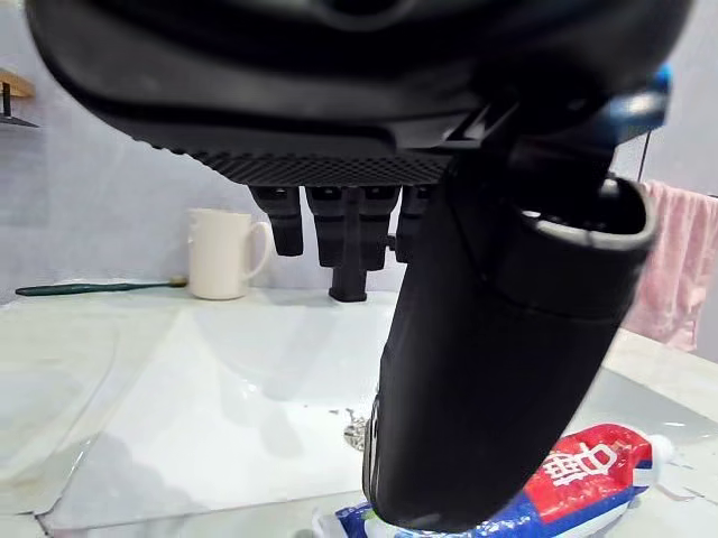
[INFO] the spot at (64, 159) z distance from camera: 45.5 cm
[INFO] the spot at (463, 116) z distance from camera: 5.2 cm
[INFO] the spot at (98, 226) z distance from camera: 48.4 cm
